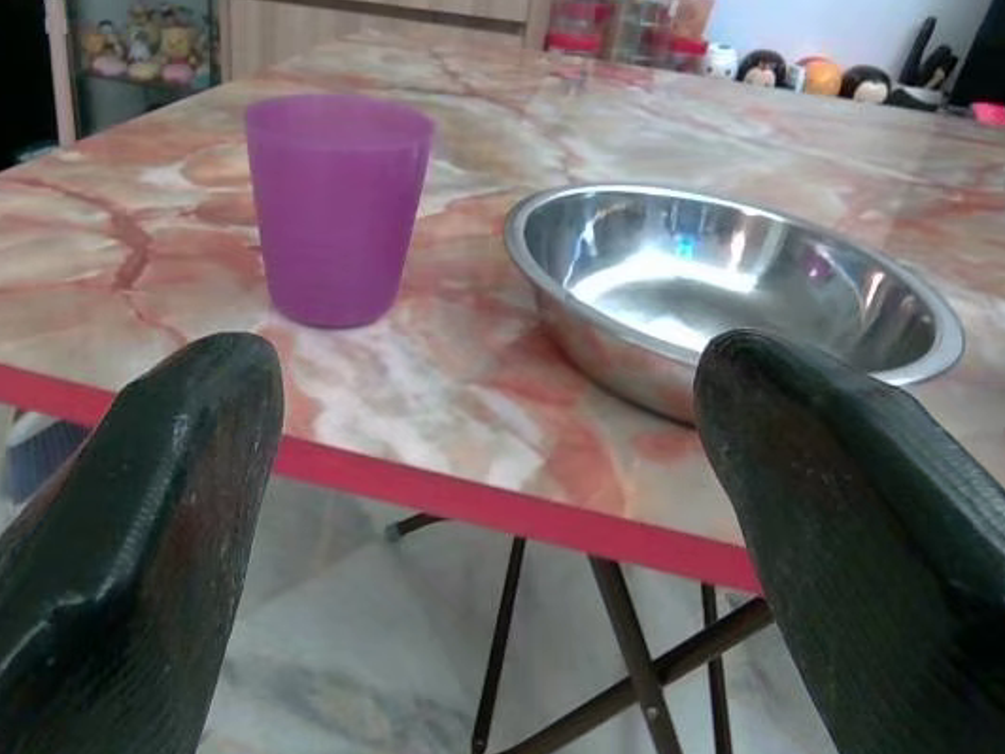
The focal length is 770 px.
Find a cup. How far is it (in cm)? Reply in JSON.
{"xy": [339, 205], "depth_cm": 27.7}
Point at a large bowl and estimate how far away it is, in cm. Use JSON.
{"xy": [732, 288], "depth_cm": 35.3}
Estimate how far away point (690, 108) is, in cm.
78.2
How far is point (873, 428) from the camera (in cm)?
6.9
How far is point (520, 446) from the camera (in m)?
0.26
